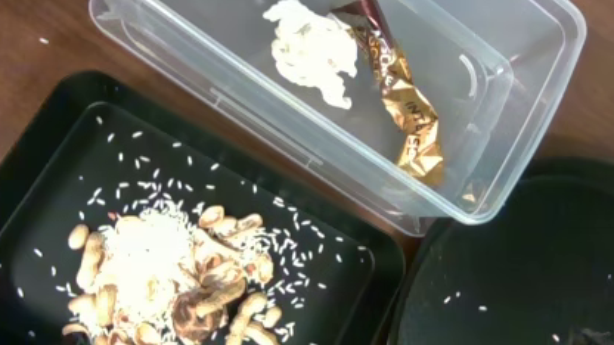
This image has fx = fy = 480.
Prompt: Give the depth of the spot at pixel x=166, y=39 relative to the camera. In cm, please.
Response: 33 cm.

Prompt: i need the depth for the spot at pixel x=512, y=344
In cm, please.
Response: 40 cm.

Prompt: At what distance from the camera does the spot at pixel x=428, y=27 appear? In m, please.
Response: 0.43 m.

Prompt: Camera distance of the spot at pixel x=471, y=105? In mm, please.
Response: 421 mm.

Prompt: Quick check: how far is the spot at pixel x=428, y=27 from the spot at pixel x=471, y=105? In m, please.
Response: 0.08 m.

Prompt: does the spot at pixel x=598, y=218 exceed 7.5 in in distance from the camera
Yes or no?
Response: Yes.

